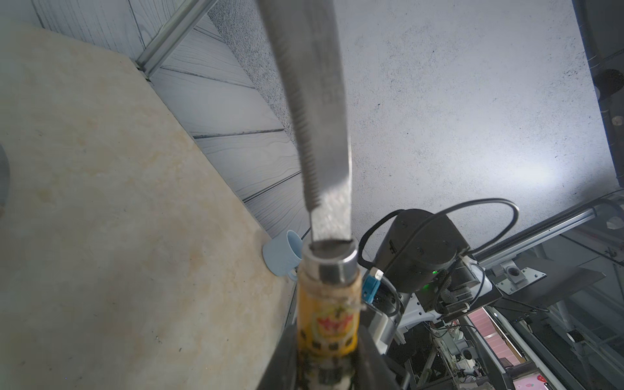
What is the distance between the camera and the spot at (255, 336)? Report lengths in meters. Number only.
0.444

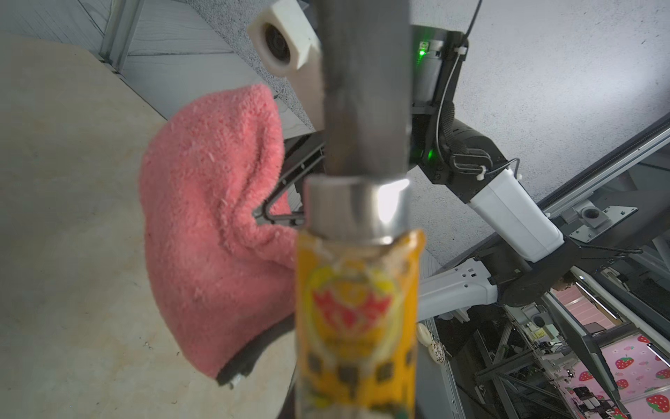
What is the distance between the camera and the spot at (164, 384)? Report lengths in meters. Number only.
0.275

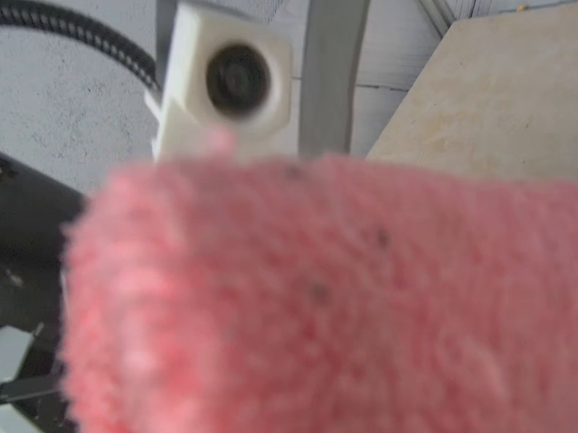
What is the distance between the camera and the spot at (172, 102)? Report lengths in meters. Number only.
0.136

